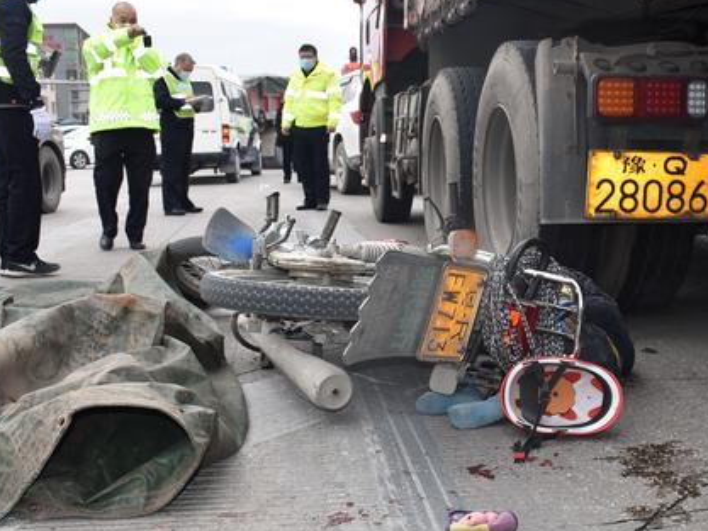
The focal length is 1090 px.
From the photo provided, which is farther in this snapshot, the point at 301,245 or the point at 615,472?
the point at 301,245

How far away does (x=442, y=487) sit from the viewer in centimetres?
305

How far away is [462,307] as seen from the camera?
3698 mm

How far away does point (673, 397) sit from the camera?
390cm

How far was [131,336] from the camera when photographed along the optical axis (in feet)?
12.8

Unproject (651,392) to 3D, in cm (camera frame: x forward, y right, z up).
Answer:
(397, 110, -47)

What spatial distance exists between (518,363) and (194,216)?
9226mm

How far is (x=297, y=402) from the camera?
4.01m

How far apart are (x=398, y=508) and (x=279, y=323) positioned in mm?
1601

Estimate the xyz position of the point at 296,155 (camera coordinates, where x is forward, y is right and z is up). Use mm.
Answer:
(12975, -665, 1285)

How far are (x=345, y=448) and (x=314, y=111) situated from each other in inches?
381

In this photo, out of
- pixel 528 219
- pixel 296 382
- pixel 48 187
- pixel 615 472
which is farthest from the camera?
pixel 48 187

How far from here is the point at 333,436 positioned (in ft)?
11.8

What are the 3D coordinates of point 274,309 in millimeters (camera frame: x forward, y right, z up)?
(3999, -287, -161)

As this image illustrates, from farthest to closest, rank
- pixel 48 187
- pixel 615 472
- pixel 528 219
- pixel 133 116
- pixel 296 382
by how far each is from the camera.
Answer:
pixel 48 187, pixel 133 116, pixel 528 219, pixel 296 382, pixel 615 472

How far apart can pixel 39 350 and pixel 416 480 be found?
1376 mm

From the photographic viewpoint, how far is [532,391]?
11.6 ft

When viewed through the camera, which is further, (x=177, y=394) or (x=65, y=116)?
(x=65, y=116)

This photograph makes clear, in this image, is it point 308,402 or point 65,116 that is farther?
point 65,116

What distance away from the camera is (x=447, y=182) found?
6442 mm

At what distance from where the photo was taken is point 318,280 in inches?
163

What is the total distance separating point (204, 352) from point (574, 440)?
150cm

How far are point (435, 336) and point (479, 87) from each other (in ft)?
10.4
